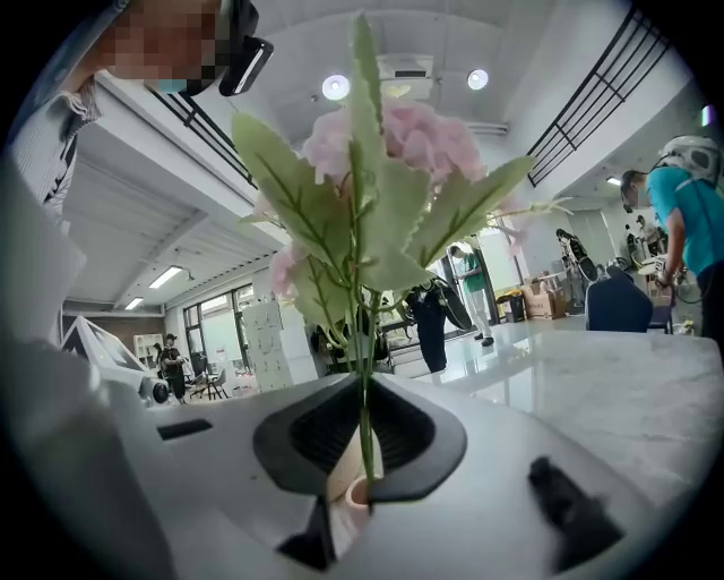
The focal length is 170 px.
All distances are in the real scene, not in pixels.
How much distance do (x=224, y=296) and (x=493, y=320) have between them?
685.1 cm

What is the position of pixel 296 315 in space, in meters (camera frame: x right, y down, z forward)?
(-1.206, 0.489, 2.903)

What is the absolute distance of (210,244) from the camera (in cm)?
230.2

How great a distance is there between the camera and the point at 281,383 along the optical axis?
111.26 inches

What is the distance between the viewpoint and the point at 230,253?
9.361 feet

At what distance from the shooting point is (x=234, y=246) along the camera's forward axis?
8.861ft

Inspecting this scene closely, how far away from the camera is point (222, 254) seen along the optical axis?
277.9 cm

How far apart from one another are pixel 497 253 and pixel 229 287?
673.6 cm

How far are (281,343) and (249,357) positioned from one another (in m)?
1.87

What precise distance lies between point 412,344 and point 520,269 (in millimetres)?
3188

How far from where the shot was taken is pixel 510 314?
2.96 m

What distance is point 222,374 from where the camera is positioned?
254.7cm

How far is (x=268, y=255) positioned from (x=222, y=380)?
9.125 feet

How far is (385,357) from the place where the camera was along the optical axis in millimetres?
2843

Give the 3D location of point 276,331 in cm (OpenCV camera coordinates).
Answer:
(-163.8, 80.6, 292.2)

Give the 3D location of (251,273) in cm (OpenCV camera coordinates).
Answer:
(-266.6, -34.1, 359.7)

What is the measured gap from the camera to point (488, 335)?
2494 mm
